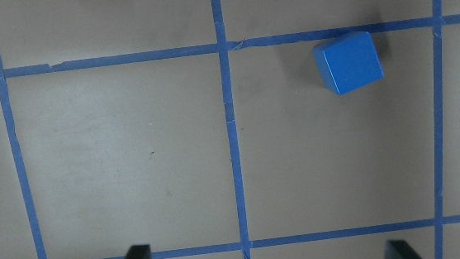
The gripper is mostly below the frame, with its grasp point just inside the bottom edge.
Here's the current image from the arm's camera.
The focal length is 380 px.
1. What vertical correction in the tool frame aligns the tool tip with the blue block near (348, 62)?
3.2 inches up
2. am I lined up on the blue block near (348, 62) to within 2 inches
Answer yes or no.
no
